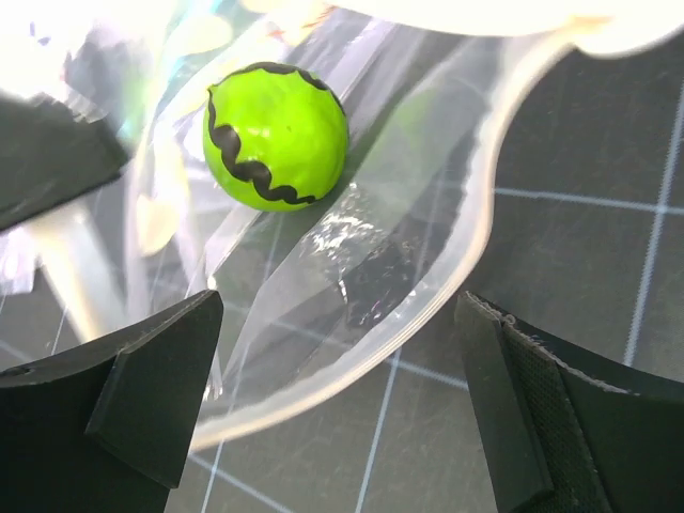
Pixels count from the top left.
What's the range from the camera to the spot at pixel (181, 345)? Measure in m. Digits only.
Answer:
0.114
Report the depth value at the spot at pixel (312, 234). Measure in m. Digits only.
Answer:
0.278
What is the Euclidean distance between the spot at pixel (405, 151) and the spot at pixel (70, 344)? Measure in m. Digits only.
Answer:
0.332
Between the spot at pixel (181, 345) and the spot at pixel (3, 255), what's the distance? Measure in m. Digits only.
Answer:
0.440
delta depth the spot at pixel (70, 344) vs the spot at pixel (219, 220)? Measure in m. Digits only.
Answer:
0.051
